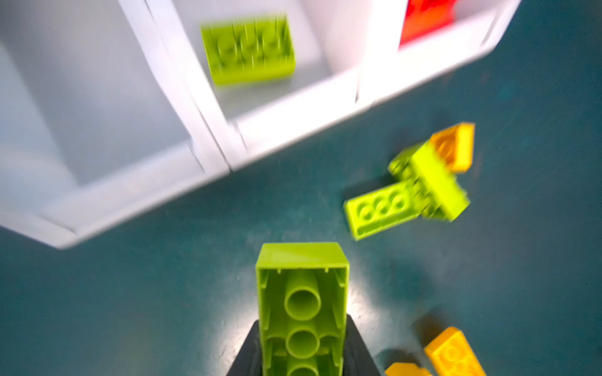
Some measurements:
the spot at pixel column 532, row 284 distance from lens (centimeters):
23
the spot at pixel column 91, row 227 observed depth (centimeters):
14
range to the spot at pixel column 462, row 268 (centimeters):
22
real distance the spot at pixel column 449, row 37 to the spot at pixel column 203, row 117 (centimeters):
18
distance between the spot at pixel column 120, row 127 and the spot at pixel column 315, row 96 (centimeters):
15
shallower of the spot at pixel column 315, row 96 and the spot at pixel column 120, row 127:
spot at pixel column 315, row 96
camera depth of the spot at pixel column 203, row 117 (centimeters):
11
est. distance the spot at pixel column 462, row 268 to the spot at pixel column 532, row 284 (centimeters):
9
